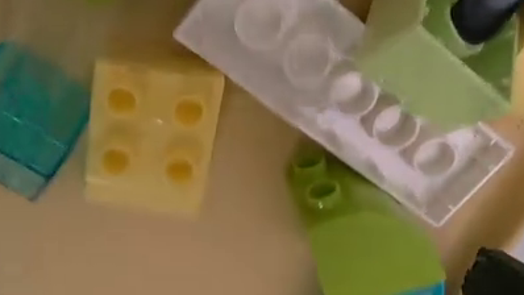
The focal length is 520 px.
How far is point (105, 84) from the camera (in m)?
0.129
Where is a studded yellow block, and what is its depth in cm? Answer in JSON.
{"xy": [154, 111], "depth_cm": 13.2}
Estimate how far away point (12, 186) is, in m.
0.140
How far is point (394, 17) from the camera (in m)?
0.123
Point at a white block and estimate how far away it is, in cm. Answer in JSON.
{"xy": [262, 24], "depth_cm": 12.9}
